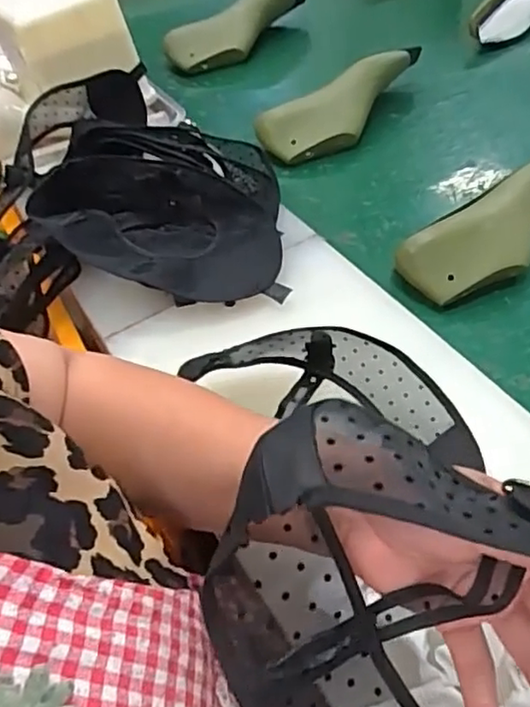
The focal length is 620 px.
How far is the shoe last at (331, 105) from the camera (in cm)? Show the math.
Edges: (257, 138), (420, 49)
True size ≈ 27.1 cm
Size in pixels = √((420 - 257)² + (138 - 49)²) = 186 px
Depth = focal length × true size / size in pixels = 620 × 27.1 / 186 = 90.3 cm
